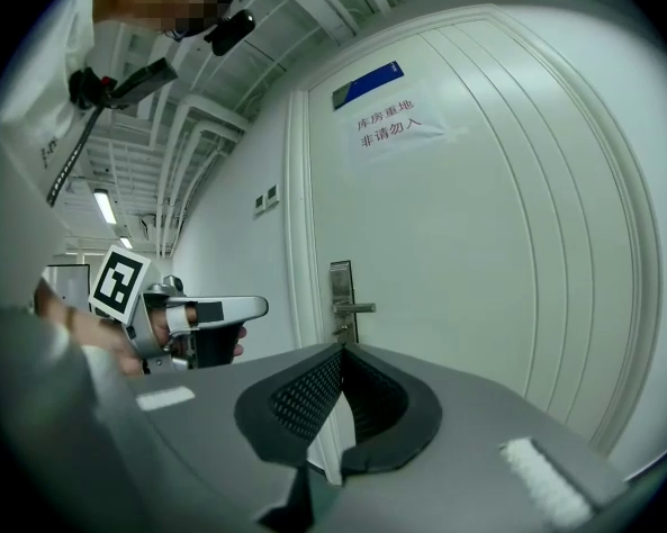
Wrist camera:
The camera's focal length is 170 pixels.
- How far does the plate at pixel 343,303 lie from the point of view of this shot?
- Roughly 48.8 centimetres from the viewpoint.
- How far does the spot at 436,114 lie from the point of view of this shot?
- Roughly 30.9 centimetres from the viewpoint.
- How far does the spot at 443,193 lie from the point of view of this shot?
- Roughly 32.8 centimetres from the viewpoint.
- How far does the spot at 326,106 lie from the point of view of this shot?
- Roughly 53.9 centimetres from the viewpoint.
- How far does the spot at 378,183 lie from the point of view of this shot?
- Roughly 42.7 centimetres from the viewpoint.
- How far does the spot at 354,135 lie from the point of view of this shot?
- Roughly 46.5 centimetres from the viewpoint.
